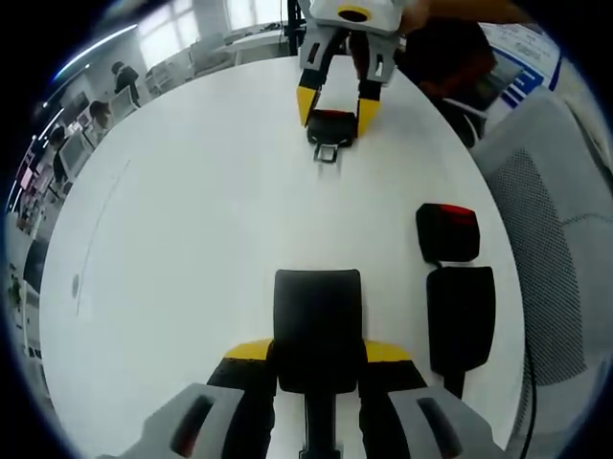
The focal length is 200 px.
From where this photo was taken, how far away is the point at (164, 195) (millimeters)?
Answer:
Estimated at 173 millimeters.
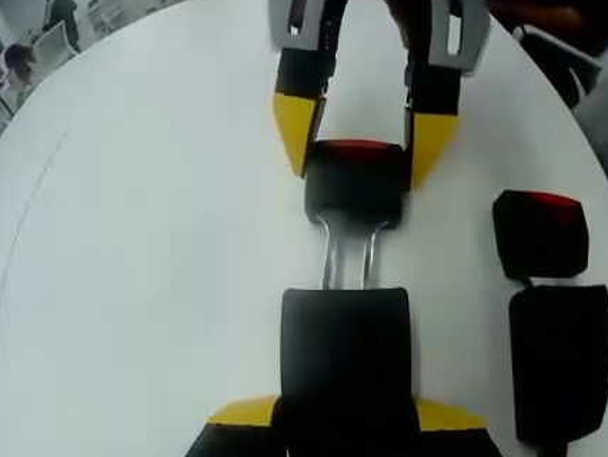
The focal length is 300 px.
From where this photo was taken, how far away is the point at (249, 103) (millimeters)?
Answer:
Estimated at 218 millimeters.
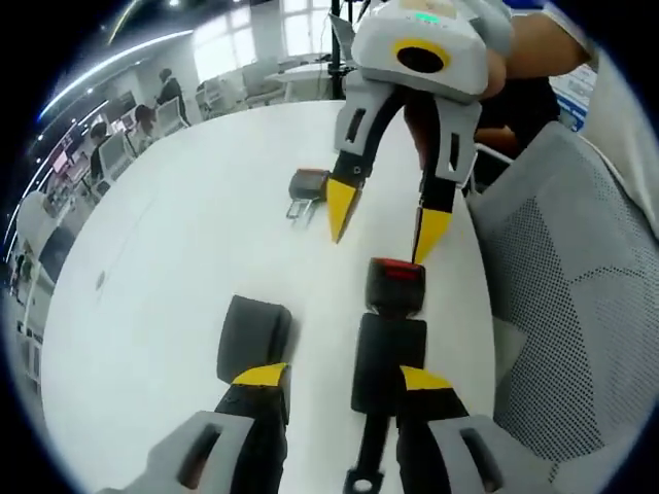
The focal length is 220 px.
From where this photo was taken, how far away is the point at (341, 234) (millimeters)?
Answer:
Estimated at 172 millimeters.
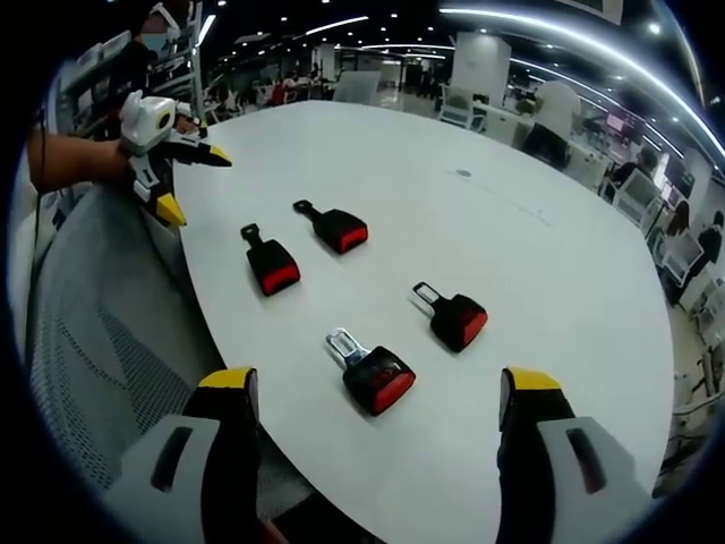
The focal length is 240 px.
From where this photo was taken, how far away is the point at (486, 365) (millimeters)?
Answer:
Estimated at 222 millimeters.
